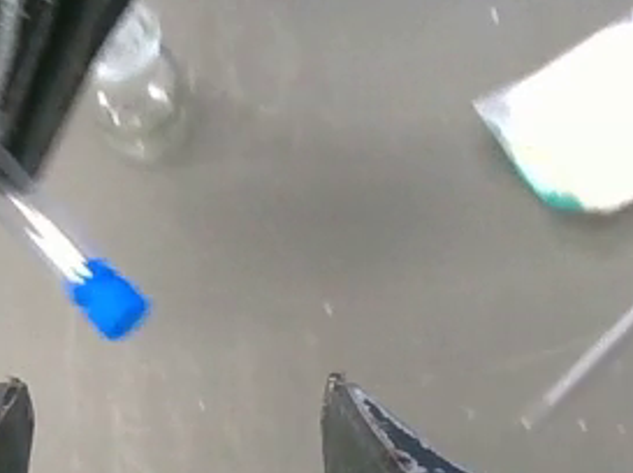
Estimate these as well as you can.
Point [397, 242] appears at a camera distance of 0.434 meters.
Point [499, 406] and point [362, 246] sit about 0.095 meters from each other.
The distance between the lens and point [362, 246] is 0.433 meters.
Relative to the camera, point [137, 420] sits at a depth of 0.407 meters.
